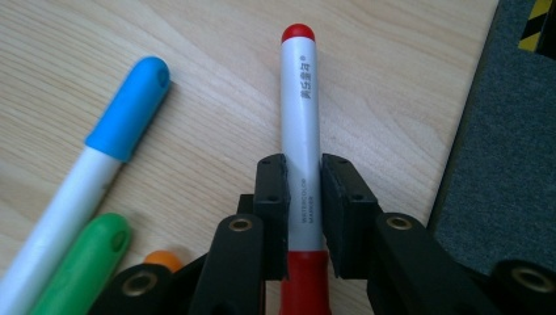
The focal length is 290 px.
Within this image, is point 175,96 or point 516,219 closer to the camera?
point 175,96

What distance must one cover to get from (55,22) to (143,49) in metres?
0.048

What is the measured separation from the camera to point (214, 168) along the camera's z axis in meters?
0.125

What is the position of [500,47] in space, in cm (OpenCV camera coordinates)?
(71.3, -35.0, 90.5)

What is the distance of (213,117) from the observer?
0.131 m

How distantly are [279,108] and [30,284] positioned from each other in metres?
0.116

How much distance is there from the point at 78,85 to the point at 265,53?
90 mm

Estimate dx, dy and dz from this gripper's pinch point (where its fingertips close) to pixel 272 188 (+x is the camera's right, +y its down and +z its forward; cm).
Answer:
(-1.0, 0.2, -3.2)

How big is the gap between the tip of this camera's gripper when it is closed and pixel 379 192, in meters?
0.038

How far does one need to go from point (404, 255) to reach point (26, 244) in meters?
0.126

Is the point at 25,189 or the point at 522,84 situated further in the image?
the point at 522,84

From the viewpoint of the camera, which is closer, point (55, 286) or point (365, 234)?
point (365, 234)

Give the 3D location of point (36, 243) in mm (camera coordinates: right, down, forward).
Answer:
(-88, 31, 103)

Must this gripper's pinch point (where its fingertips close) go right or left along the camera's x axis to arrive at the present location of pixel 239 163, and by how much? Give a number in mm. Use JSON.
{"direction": "left", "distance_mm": 26}

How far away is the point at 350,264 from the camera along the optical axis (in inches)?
3.05

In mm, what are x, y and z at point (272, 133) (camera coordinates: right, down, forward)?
(-2, -11, 130)

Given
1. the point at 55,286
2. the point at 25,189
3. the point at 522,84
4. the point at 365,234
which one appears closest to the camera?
the point at 365,234

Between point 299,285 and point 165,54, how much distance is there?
12.1 centimetres

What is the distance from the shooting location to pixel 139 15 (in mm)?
145

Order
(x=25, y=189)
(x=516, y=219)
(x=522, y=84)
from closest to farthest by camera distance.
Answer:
1. (x=25, y=189)
2. (x=516, y=219)
3. (x=522, y=84)

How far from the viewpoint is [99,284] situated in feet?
0.337

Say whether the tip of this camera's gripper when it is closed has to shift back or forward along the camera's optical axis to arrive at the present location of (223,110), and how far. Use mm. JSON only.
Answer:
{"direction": "forward", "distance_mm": 20}

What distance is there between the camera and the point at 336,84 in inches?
5.40

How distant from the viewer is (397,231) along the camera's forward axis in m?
0.066

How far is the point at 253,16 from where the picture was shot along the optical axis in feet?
0.481

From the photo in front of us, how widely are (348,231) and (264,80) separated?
87 mm

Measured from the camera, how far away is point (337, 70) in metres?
0.139
